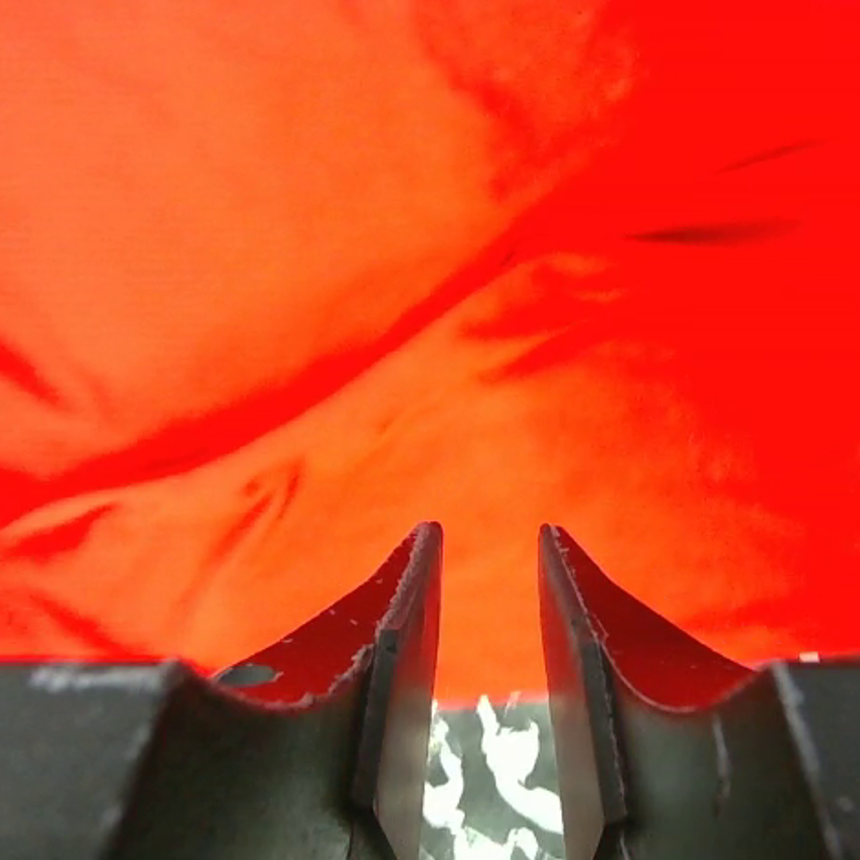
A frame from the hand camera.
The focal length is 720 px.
State whether the red cloth @ 694,284 appears left or right of the gripper.

right

Would a 20 cm advance of the TCP along its approach vector fall short of the red cloth @ 694,284?

no

